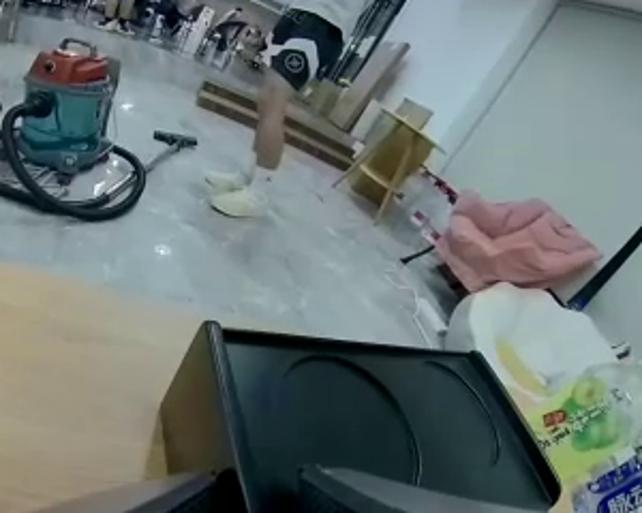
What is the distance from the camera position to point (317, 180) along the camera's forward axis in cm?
260.6

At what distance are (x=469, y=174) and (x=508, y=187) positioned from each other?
0.43 metres

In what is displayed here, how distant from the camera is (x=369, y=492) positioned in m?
0.07

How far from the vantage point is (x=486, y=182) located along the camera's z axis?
2.68 m

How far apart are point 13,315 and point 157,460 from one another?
12.8 cm

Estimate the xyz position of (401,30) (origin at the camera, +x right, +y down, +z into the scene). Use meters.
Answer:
(1.148, -3.005, 4.061)

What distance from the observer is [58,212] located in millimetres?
807

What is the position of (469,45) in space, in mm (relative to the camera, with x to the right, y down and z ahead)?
(1507, -2082, 2972)

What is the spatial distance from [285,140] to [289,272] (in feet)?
7.21

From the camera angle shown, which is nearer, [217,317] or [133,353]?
[133,353]

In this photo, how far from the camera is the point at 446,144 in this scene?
3013 mm

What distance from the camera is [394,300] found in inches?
64.71

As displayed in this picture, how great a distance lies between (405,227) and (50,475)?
273.5 centimetres

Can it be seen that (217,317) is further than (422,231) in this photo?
No

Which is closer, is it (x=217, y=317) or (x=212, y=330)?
(x=212, y=330)

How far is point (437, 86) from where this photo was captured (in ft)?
10.60

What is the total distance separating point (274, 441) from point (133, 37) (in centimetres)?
404.7

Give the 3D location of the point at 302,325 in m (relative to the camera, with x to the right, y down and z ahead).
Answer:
(-0.057, 0.231, 1.065)

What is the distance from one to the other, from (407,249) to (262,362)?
244.4 cm

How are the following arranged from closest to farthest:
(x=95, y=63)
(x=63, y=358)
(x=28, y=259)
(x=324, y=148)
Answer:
(x=63, y=358)
(x=28, y=259)
(x=95, y=63)
(x=324, y=148)

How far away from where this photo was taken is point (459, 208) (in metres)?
1.93

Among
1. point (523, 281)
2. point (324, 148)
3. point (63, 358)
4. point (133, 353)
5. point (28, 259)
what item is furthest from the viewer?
point (324, 148)

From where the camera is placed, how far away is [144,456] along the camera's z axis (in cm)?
13.0
